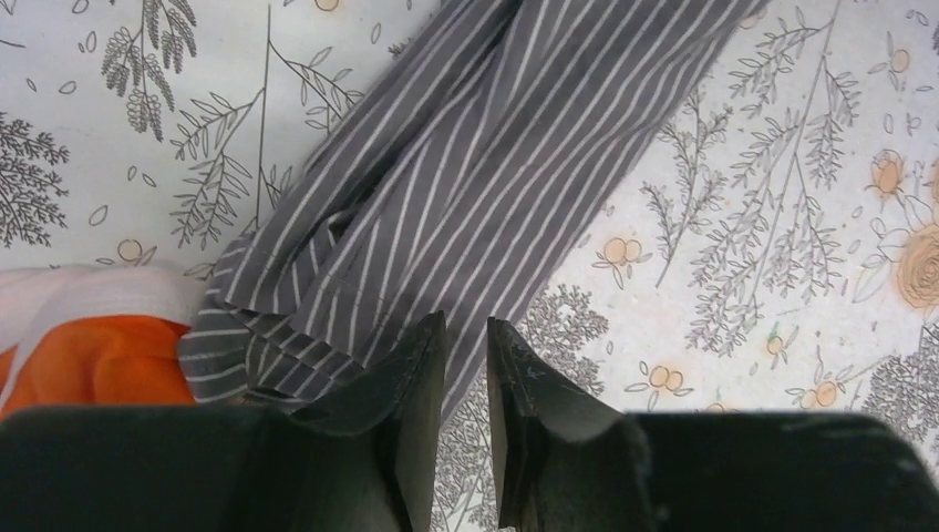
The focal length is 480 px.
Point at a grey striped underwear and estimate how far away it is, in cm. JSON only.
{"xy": [435, 213], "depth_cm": 17.3}
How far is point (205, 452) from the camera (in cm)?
3.2
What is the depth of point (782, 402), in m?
0.22
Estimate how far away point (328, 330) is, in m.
0.17
